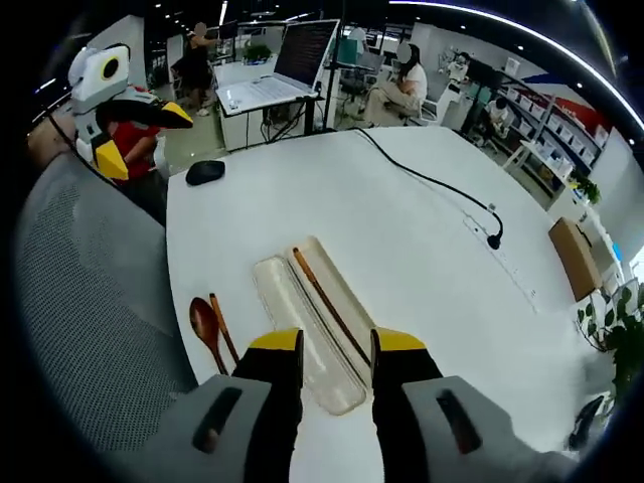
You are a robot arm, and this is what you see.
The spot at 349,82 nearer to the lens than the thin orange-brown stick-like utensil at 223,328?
no
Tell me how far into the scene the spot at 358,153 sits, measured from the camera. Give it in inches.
It's 21 inches away.
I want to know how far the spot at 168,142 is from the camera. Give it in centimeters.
The spot at 168,142 sits about 209 centimeters away.
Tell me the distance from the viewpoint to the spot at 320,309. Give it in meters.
Approximately 0.27 meters.
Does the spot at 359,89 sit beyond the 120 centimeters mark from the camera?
yes
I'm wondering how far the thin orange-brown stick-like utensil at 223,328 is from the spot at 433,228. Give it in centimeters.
Roughly 40 centimeters in a straight line.
